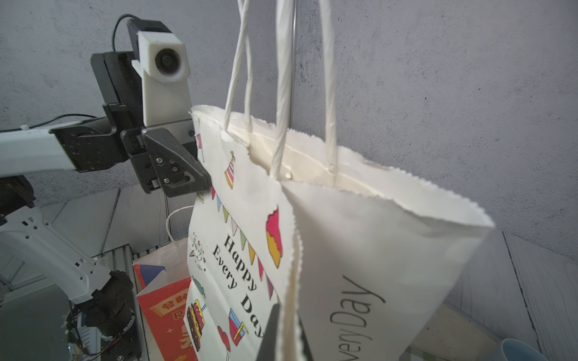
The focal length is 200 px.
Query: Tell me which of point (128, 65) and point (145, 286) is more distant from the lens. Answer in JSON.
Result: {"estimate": "point (145, 286)"}
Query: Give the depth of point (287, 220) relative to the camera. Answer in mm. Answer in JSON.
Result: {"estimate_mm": 90}
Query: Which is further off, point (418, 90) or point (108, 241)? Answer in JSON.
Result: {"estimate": "point (108, 241)"}
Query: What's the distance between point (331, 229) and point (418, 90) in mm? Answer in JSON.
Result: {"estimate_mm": 609}
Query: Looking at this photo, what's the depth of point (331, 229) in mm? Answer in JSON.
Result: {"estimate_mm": 84}
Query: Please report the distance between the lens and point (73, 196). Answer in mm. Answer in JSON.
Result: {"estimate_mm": 568}
